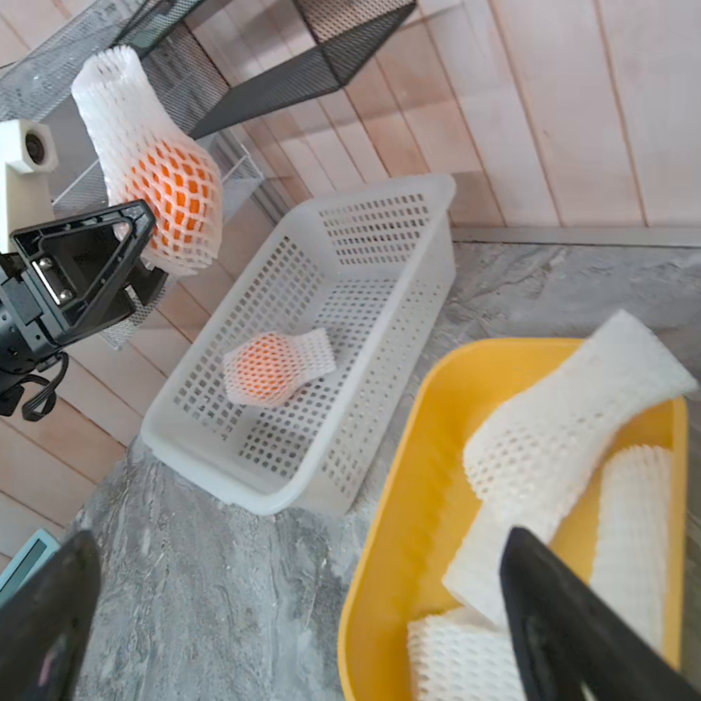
- What lateral correction lines the TCP up with the yellow tub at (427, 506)?
A) 8.9 cm to the right B) 8.9 cm to the left
- A
- How far does the arm still need to advance before the fingertips are even with the yellow tub?
A) 45.9 cm B) 18.4 cm C) 29.0 cm D) 11.6 cm
- B
